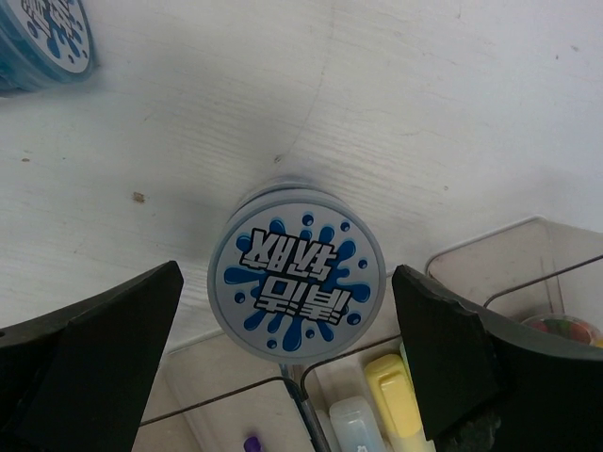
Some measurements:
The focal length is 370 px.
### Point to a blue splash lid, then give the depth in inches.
(296, 280), 5.1 inches

